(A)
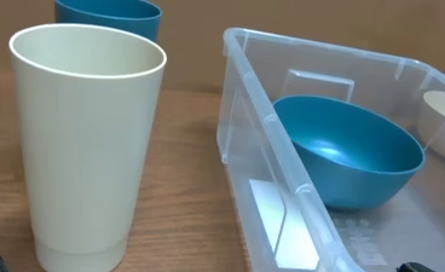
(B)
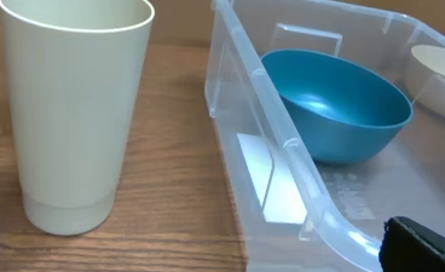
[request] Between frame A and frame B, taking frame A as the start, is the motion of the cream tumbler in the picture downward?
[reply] No
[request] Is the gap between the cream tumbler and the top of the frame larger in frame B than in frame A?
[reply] No
